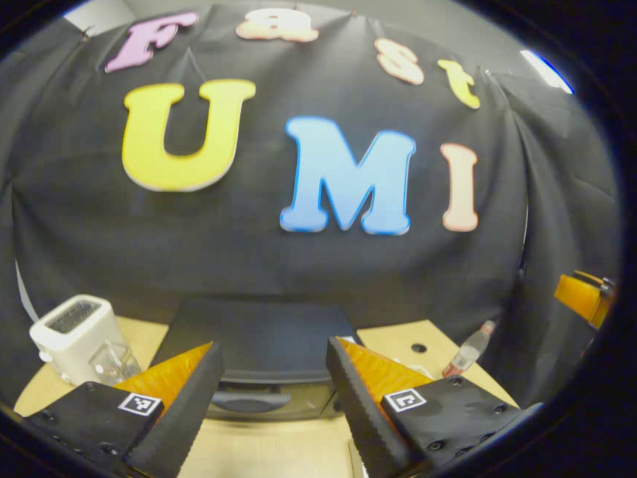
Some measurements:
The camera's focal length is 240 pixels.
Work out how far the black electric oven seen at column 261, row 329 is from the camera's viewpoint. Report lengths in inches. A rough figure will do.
Around 14 in.
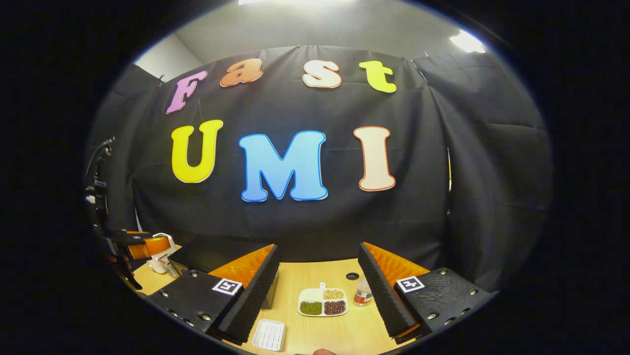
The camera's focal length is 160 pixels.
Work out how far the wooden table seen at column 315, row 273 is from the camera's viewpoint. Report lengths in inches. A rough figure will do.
Around 20 in.
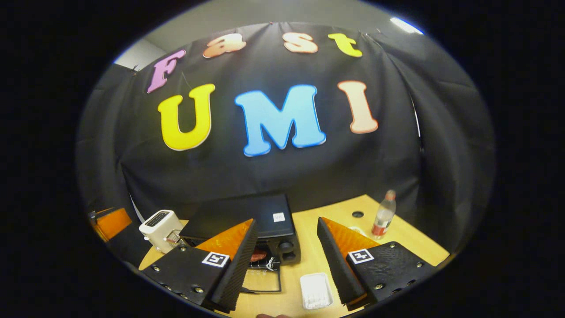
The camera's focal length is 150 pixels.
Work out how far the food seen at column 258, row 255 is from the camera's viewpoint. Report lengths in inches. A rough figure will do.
Around 12 in.
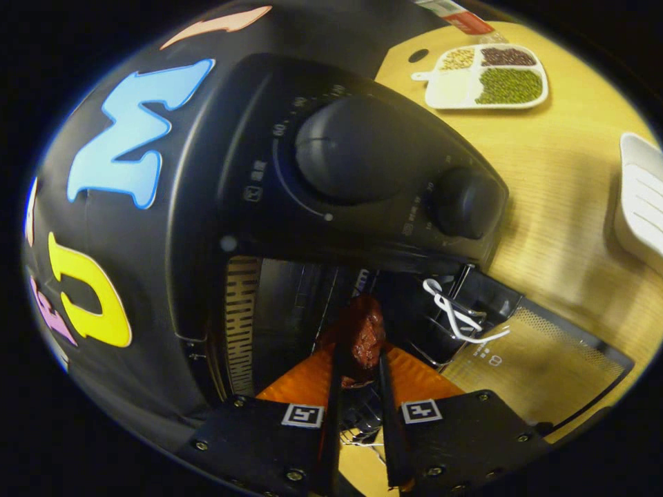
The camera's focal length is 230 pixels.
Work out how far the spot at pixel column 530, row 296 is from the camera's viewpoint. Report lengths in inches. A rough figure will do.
Around 4 in.
